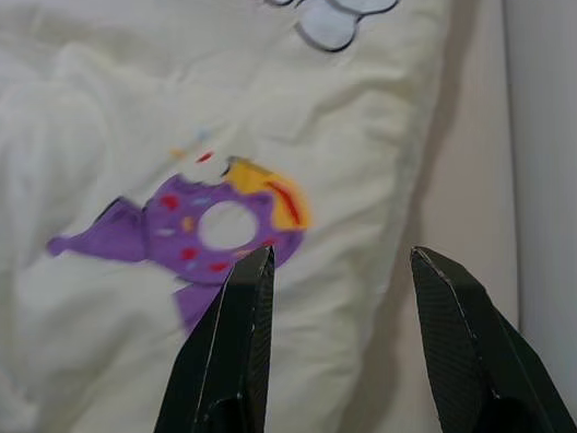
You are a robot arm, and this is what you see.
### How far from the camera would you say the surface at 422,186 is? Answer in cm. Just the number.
33.2

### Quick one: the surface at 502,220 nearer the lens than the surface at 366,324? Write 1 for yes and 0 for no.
0

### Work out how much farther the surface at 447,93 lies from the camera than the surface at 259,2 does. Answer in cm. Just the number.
6.1

